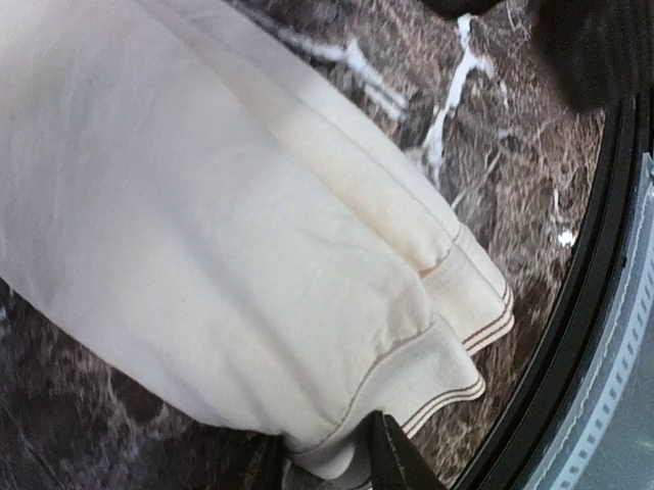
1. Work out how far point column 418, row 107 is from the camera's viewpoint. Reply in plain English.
Depth: 11.2 cm.
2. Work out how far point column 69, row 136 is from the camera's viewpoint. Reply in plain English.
Depth: 7.5 cm.
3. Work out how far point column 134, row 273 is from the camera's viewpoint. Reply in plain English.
Depth: 7.9 cm.
